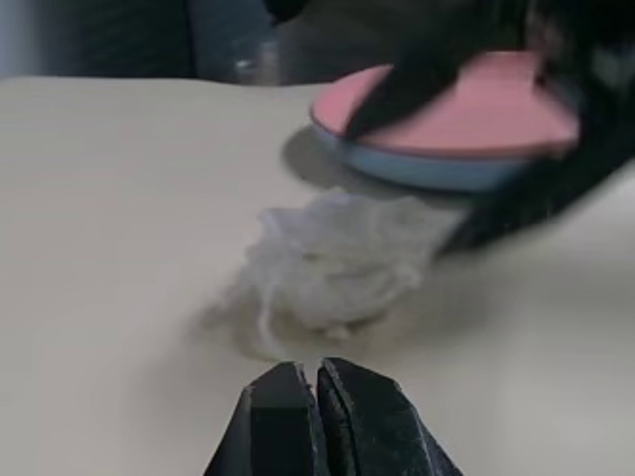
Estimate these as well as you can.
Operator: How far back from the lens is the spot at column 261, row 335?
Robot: 11.2in
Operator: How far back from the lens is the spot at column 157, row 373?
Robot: 10.5in
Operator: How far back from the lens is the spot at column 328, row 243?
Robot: 10.8in
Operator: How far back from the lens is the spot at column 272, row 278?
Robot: 11.0in
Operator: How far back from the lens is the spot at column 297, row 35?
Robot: 35.7in
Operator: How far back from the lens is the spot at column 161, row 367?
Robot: 10.6in
